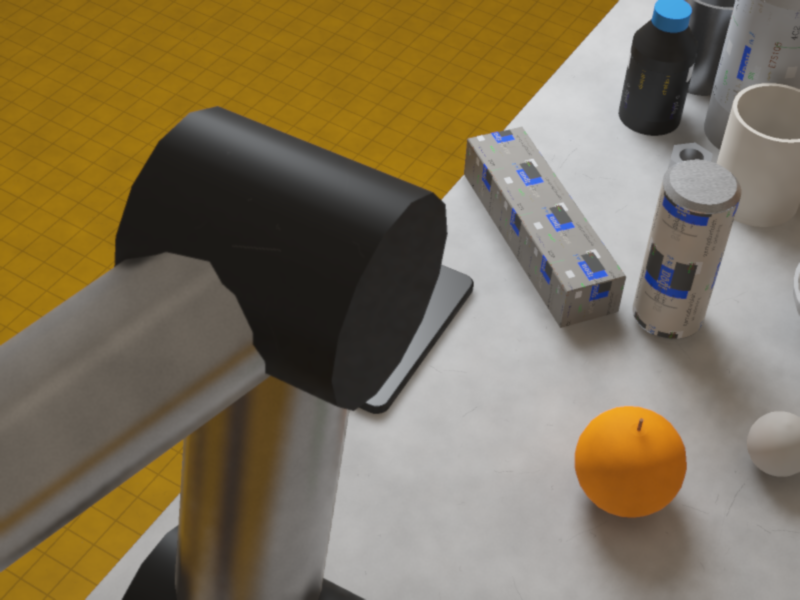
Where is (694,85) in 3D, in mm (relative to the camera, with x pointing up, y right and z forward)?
(188, 258, 1185)

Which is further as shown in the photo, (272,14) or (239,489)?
(272,14)

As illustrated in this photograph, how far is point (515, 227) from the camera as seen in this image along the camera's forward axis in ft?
3.379

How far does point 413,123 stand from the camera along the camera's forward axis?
8.612 feet

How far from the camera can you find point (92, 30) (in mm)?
2791

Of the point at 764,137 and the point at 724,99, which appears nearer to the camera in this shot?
the point at 764,137

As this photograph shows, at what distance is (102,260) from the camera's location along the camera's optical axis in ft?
7.673

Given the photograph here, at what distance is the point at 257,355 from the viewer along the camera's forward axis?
497 millimetres

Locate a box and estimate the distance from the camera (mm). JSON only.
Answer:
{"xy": [544, 227], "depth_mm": 1013}

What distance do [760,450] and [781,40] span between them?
1.125 ft

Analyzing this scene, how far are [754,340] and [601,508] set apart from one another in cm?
20.9

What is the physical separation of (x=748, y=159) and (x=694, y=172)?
14.2cm

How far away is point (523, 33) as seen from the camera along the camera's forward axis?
111.87 inches

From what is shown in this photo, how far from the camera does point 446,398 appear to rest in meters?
0.947

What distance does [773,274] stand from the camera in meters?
1.044

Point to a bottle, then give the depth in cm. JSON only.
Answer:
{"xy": [659, 70], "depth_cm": 110.4}

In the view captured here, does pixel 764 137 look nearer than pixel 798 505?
No

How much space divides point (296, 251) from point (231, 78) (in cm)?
228.3

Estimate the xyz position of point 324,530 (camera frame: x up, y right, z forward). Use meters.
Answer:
(-0.101, -0.033, 0.592)
